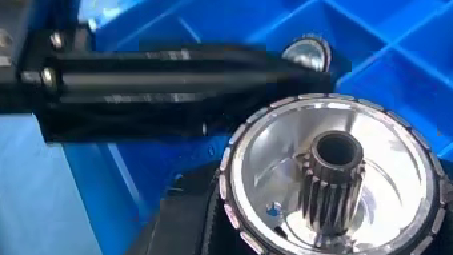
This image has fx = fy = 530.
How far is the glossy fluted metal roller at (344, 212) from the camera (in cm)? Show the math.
Actual size ≈ 3.4 cm
Edge pixels: (225, 212), (443, 212)
Size in pixels = 443 - 225 = 218 px
Depth = focal length × actual size / size in pixels = 530 × 3.4 / 218 = 8.3 cm
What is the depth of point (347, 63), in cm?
20.8
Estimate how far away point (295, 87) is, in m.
0.126
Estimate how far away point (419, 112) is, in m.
0.206
